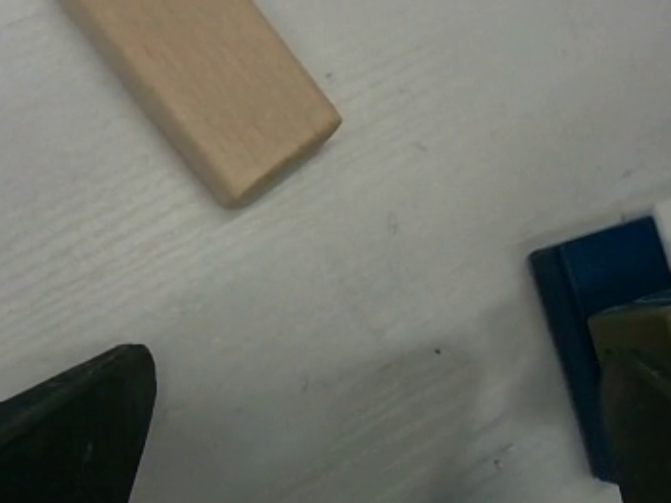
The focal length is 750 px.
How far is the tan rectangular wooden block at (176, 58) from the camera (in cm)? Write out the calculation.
Real size ≈ 3.1 cm
Endpoints: (132, 92), (252, 0)
Apparent size = √((252 − 132)² + (92 − 0)²) = 151 px
Distance from the camera = focal length × real size ÷ apparent size = 750 × 3.1 ÷ 151 = 15.4 cm
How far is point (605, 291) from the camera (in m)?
0.18
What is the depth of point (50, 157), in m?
0.16
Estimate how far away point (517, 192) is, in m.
0.20
